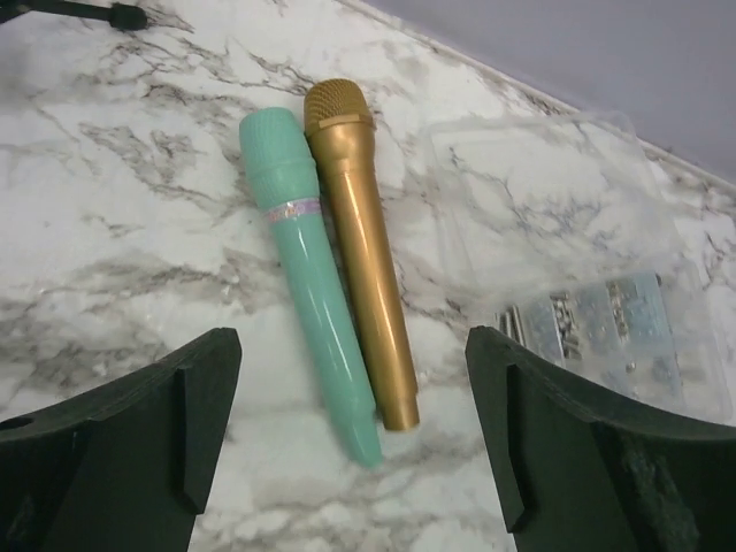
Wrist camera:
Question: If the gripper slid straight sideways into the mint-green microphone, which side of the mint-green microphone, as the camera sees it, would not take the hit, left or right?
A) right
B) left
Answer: B

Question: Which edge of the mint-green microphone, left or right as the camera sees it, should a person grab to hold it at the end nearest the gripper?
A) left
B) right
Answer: B

